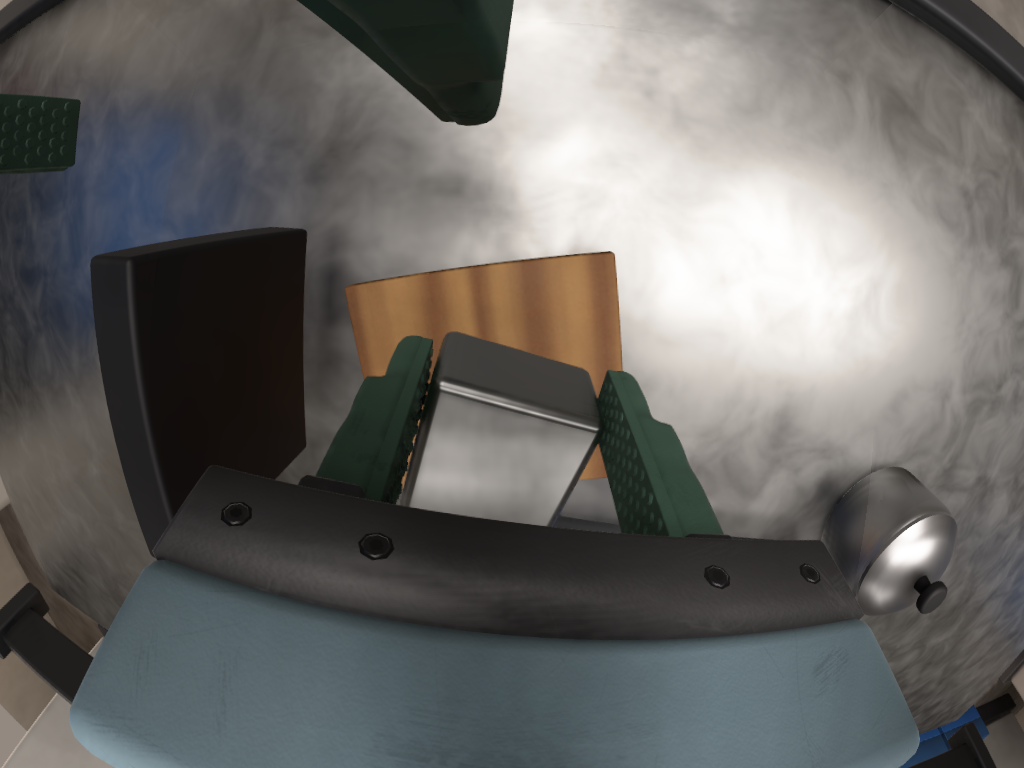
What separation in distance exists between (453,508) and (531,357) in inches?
2.29

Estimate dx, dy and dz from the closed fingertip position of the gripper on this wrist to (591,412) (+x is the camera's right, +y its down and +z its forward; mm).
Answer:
(23, 10, -14)

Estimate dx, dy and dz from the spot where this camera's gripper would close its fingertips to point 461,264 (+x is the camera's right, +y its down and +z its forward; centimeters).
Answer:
(-3.5, -7.7, 14.4)

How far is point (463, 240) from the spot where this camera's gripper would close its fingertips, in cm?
17.0

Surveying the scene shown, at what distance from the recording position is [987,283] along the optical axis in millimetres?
249

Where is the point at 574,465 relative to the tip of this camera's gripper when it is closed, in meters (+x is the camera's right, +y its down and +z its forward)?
(0.018, 0.027, -0.010)

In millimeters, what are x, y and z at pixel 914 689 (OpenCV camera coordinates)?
(706, 536, 458)

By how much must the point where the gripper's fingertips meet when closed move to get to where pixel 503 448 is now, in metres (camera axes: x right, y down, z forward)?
(-0.004, 0.021, -0.014)

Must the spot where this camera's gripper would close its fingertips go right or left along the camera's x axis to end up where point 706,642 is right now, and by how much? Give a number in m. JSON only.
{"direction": "right", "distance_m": 0.024}

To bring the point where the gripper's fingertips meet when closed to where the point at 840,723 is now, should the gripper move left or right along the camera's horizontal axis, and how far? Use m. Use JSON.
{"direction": "right", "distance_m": 0.042}

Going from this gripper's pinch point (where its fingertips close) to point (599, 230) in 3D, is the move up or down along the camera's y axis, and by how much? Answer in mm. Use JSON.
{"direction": "up", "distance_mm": 97}

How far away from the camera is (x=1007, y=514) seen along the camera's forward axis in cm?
32.6

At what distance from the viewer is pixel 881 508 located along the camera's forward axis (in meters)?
0.284

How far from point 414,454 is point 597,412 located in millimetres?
59

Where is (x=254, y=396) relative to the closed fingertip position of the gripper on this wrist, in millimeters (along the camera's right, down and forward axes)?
(-132, 8, 56)

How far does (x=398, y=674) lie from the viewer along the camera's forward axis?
0.041 metres

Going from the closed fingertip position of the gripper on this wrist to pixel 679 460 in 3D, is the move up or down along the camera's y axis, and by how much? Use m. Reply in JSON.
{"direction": "down", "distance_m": 0.021}

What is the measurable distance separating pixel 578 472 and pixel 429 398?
0.053 meters

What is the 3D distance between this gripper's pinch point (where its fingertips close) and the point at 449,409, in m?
0.030

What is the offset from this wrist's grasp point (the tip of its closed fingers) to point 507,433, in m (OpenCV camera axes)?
(-0.003, 0.016, -0.016)
